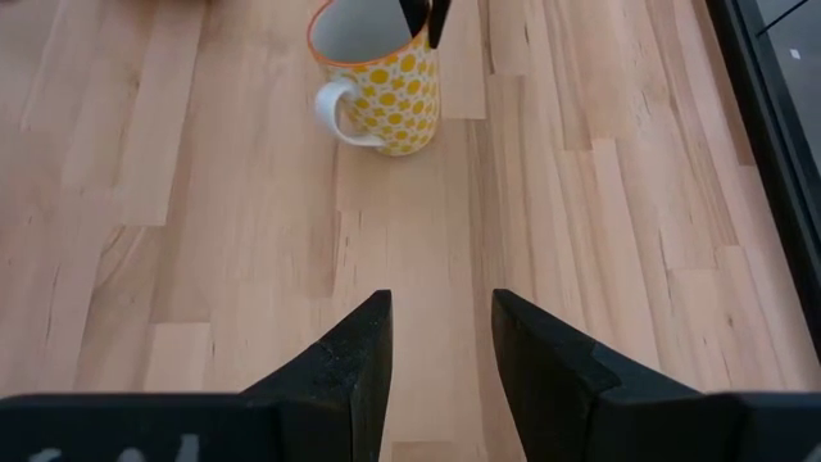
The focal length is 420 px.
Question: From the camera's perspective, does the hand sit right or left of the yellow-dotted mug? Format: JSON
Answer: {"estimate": "right"}

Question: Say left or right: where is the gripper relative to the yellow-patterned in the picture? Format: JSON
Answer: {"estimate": "right"}

